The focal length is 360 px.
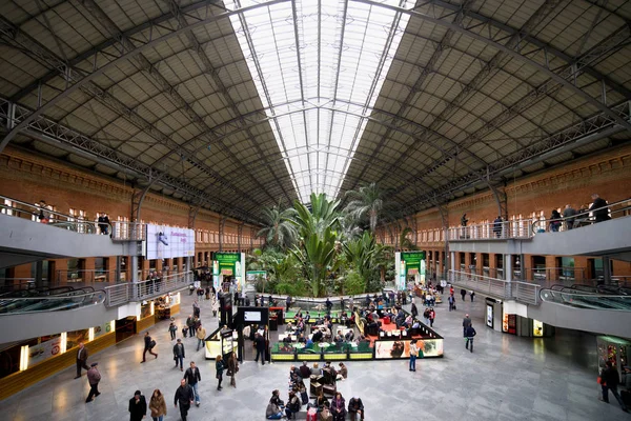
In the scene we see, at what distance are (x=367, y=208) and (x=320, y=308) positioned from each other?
17738 mm

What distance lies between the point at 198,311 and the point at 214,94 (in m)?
13.5

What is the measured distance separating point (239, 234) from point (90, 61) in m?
49.4

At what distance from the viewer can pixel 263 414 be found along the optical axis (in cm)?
1017

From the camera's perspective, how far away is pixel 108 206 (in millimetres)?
24766

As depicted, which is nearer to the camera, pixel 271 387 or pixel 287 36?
pixel 271 387

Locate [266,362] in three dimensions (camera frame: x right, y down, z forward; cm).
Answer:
(-205, 637, 1491)

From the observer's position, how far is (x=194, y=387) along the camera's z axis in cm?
1088

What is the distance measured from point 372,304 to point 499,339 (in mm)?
8023

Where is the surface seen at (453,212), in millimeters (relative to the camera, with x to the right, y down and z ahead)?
(15357, 175, 39500)

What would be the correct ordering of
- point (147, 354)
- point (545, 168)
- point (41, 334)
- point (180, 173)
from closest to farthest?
point (41, 334) < point (147, 354) < point (545, 168) < point (180, 173)

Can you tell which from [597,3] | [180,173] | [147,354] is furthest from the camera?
[180,173]

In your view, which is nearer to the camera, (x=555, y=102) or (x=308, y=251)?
(x=555, y=102)

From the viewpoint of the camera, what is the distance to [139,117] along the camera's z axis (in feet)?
67.3

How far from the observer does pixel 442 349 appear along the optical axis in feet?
50.6

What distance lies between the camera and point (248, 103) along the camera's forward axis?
2514 centimetres

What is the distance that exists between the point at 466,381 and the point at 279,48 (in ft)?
61.2

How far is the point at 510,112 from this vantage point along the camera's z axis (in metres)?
20.1

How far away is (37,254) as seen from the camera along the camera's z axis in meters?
10.3

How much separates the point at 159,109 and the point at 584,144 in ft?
75.1

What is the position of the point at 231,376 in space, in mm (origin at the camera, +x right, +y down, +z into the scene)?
(-2899, 5744, 12336)

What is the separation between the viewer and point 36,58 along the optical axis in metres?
13.2

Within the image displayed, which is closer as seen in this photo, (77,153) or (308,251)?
(77,153)
